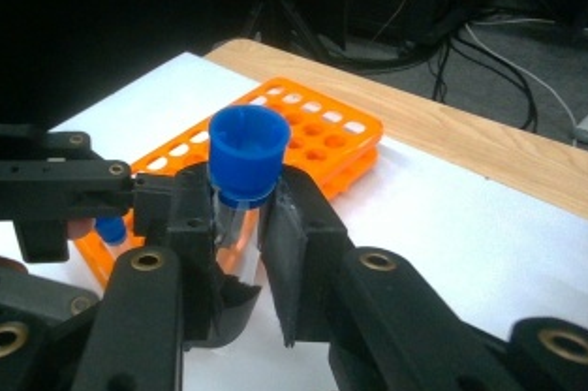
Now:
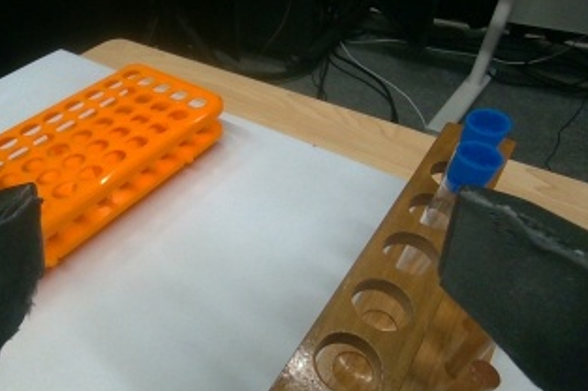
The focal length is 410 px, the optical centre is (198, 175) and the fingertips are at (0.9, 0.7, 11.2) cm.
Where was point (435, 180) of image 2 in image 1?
out of view
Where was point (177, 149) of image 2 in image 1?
[335, 178]
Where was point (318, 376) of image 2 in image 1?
out of view
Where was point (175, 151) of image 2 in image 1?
[333, 180]
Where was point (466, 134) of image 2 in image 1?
out of view
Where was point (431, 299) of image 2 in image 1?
out of view
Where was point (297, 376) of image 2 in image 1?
out of view
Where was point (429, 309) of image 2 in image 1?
out of view
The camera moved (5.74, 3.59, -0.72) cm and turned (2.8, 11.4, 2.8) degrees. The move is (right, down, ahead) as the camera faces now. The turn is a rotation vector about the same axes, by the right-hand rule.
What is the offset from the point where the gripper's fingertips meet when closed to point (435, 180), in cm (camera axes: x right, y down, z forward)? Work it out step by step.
Match in image 1: out of view, so can't triangulate
Estimated depth ≈ 20.5 cm
Right of the camera ≈ 12.0 cm
Down from the camera ≈ 0.2 cm
From the fingertips = (right, down, depth) − fingertips = (12.0, 0.2, 20.5) − (0.9, 0.7, 11.2) = (11.1, -0.5, 9.3) cm
If I closed now, would that point be between the fingertips? no
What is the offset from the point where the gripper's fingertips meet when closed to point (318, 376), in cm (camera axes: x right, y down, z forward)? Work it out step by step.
Match in image 1: out of view, so can't triangulate
Estimated depth ≈ 14.3 cm
Right of the camera = (x − centre x) × depth / focal length = (318 − 198) × 14.3 / 410 = 4.2 cm
Down from the camera = (y − centre y) × depth / focal length = (376 − 175) × 14.3 / 410 = 7.0 cm
From the fingertips = (right, down, depth) − fingertips = (4.2, 7.0, 14.3) − (0.9, 0.7, 11.2) = (3.3, 6.3, 3.1) cm
If I closed now, would that point be between the fingertips? no
